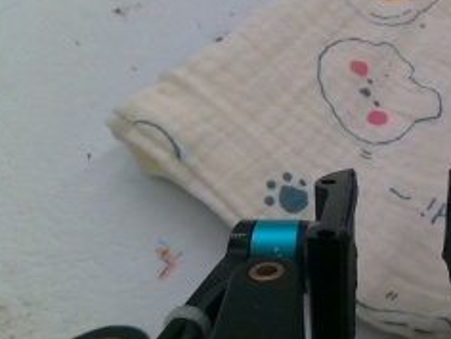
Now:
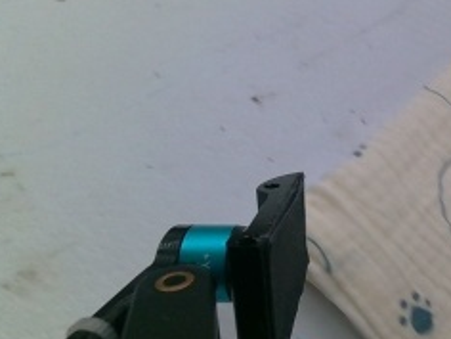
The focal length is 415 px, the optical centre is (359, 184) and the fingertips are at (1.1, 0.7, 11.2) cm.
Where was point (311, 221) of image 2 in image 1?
[156, 106]
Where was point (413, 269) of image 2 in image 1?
[285, 149]
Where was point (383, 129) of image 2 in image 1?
[251, 15]
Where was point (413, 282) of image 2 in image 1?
[285, 163]
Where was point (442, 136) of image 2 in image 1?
[321, 19]
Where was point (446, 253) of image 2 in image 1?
[325, 133]
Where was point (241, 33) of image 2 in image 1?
out of view
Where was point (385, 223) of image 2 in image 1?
[249, 105]
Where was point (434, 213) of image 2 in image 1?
[311, 94]
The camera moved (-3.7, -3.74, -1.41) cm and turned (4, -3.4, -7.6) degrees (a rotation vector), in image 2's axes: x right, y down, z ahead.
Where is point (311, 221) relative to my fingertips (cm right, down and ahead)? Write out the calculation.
In image 1: (156, 106)
Lens distortion: small
Corrected for the turn = (156, 106) rotated by (-4, 3.4, 7.6) degrees = (198, 114)
Disparity in x = 198 − 311 = -113 px
Pixels from centre = 198 − 359 = -161 px
Depth = (focal length × move right − pixels from centre × move ahead) / disparity = (415 × (-3.7) − (-161) × (-1.41)) / (-113) = (-1535.5 − 227.01) / (-113) = -1762.51 / (-113) = 15.6 cm
Right of the camera = (x − centre x) × depth / focal length = (311 − 359) × 15.6 / 415 = -1.8 cm
Down from the camera = (y − centre y) × depth / focal length = (221 − 184) × 15.6 / 415 = 1.4 cm
From the fingertips = (right, down, depth) − fingertips = (-1.8, 1.4, 15.6) − (1.1, 0.7, 11.2) = (-2.9, 0.7, 4.4) cm
If I closed now, would that point be between the fingertips? no
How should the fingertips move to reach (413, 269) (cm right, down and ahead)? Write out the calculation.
In image 1: (285, 149)
Lens distortion: small
Corrected for the turn = (285, 149) rotated by (-4, 3.4, 7.6) degrees = (314, 170)
Disparity in x = 314 − 413 = -99 px
Pixels from centre = 314 − 359 = -45 px
Depth = (focal length × move right − pixels from centre × move ahead) / disparity = (415 × (-3.7) − (-45) × (-1.41)) / (-99) = (-1535.5 − 63.45) / (-99) = -1598.95 / (-99) = 16.2 cm
Right of the camera = (x − centre x) × depth / focal length = (413 − 359) × 16.2 / 415 = 2.1 cm
Down from the camera = (y − centre y) × depth / focal length = (269 − 184) × 16.2 / 415 = 3.3 cm
From the fingertips = (right, down, depth) − fingertips = (2.1, 3.3, 16.2) − (1.1, 0.7, 11.2) = (1.0, 2.6, 5.0) cm
If I closed now, would that point be between the fingertips? no
